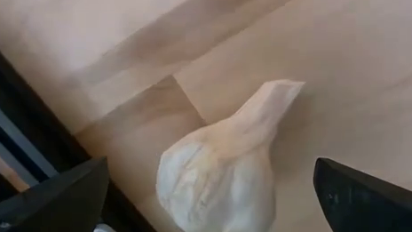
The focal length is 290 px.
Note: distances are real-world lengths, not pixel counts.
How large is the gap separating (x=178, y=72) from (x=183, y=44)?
1.2 centimetres

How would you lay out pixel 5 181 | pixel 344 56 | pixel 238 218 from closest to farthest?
pixel 238 218 → pixel 344 56 → pixel 5 181

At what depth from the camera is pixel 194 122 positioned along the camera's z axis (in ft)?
0.422

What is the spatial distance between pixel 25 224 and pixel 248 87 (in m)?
0.091

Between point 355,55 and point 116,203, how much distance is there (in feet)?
0.418

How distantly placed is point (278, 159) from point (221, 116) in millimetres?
34

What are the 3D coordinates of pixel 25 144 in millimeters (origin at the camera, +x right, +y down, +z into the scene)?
(-78, 12, 119)

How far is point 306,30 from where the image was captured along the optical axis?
0.359 feet

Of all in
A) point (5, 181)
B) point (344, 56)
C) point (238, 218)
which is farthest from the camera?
point (5, 181)

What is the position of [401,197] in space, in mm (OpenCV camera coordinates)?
(50, 21, 77)

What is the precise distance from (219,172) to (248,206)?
0.045 ft

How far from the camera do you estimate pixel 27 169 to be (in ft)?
0.410

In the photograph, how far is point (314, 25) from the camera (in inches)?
4.28

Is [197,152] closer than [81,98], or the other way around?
[197,152]

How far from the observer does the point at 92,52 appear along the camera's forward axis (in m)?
0.119

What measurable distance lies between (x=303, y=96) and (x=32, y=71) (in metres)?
0.119

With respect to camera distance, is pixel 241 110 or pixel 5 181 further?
pixel 5 181

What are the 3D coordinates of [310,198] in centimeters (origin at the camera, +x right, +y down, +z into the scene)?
(5.0, 4.0, 14.1)

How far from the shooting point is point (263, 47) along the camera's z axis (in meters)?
0.113

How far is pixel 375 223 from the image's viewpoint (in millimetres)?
79

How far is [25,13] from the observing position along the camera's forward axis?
11.5cm

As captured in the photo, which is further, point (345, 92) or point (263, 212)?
point (345, 92)

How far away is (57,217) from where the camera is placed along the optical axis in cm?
7.0
